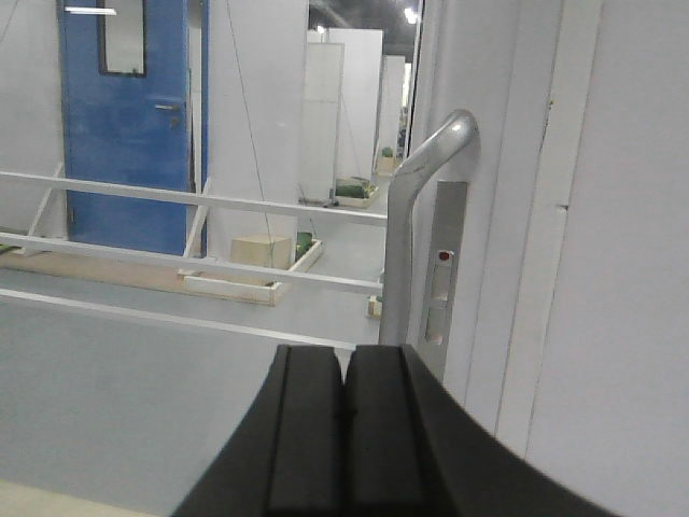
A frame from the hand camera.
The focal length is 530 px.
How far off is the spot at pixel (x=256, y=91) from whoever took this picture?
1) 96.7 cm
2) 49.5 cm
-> 2
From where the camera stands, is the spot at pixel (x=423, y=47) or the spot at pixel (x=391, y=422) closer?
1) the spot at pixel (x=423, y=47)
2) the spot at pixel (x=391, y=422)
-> 2
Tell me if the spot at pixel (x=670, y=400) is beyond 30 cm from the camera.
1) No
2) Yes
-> 2
